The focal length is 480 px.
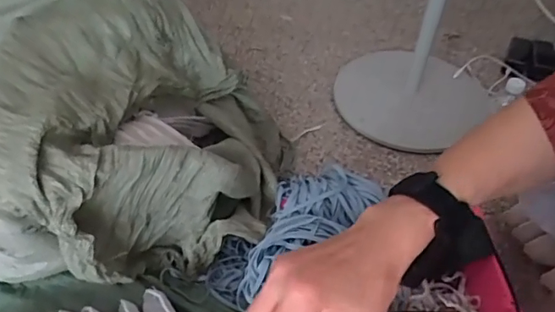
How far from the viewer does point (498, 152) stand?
0.389 m

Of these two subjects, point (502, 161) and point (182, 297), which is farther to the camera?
point (182, 297)

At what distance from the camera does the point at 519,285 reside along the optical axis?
37.36 inches

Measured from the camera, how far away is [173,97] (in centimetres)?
101.7

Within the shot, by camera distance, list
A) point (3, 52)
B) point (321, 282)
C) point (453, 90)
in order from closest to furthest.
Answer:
point (321, 282) < point (3, 52) < point (453, 90)

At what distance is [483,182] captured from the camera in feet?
1.270

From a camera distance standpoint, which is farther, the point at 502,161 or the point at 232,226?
the point at 232,226

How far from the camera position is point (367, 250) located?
36.3 cm

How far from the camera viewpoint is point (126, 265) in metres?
0.852

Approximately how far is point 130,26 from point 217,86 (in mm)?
243

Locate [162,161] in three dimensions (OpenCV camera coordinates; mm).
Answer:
(-185, 8, 760)

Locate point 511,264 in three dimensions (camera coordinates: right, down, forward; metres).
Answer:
(0.459, 0.213, 0.992)

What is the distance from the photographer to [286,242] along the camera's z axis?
0.796m

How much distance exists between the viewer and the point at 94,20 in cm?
86.2

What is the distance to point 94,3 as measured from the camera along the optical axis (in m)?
0.916

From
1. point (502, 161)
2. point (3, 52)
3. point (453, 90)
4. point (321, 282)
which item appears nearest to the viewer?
point (321, 282)

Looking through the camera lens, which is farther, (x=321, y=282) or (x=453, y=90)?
(x=453, y=90)

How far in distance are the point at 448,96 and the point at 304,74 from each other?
1.401 ft

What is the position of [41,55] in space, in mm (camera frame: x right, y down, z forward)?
(-407, -173, 796)

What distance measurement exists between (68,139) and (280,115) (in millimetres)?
665

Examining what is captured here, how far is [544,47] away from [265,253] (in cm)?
133.7

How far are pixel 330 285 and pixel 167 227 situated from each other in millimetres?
589
